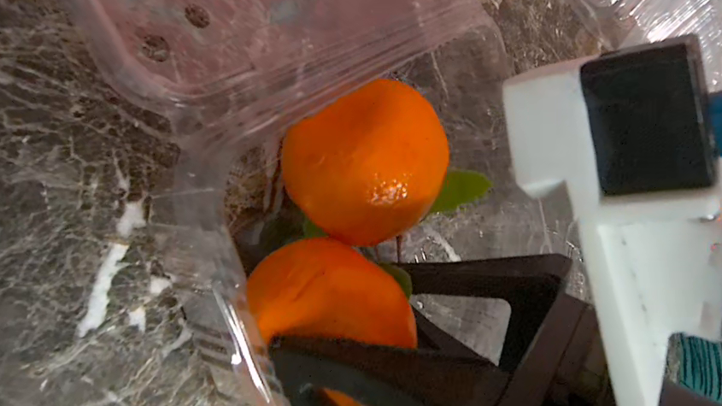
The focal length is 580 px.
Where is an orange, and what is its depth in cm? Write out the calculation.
Pixel: (364, 155)
Edges: (299, 207), (441, 124)
Span in pixels = √((441 − 299)² + (207 − 124)²) = 164 px
Physical span ≈ 5.4 cm
Depth = focal length × physical span / span in pixels = 580 × 5.4 / 164 = 19.1 cm
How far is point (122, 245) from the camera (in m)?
0.178
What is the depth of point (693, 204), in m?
0.116
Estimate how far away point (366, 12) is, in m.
0.277
